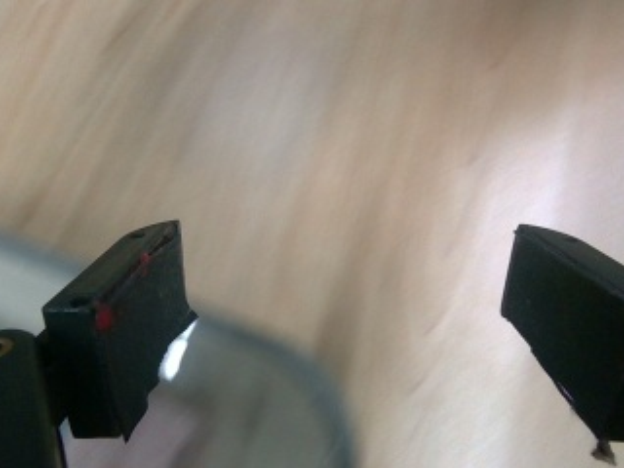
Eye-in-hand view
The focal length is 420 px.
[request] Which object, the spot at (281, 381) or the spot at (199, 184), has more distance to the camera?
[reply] The spot at (199, 184) is the farther one.
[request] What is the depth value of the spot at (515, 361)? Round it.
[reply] 19 centimetres.
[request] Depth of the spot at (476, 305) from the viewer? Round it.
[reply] I'd say 20 centimetres.
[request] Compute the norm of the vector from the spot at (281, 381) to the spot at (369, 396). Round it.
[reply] 4 centimetres or so.
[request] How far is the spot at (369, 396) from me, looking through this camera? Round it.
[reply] Roughly 19 centimetres.
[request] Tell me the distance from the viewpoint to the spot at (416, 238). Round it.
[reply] Around 21 centimetres.
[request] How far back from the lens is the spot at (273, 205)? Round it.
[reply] Its depth is about 22 centimetres.
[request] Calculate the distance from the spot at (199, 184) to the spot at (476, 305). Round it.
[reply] About 15 centimetres apart.
